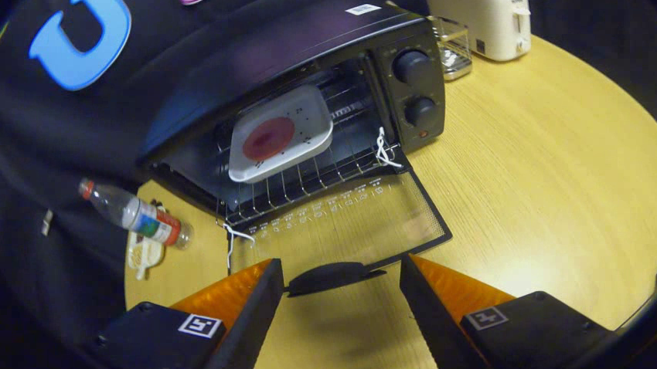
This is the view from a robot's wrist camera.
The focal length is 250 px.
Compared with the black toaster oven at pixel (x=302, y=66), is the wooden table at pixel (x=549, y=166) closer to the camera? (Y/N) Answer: N
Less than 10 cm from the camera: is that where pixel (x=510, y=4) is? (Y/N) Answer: N
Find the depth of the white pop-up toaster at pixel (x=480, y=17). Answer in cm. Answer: 26.1 cm
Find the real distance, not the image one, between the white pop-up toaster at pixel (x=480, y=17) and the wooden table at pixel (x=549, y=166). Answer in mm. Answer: 305 mm
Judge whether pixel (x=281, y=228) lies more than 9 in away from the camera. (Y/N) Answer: Y
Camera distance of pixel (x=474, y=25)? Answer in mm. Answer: 289 mm
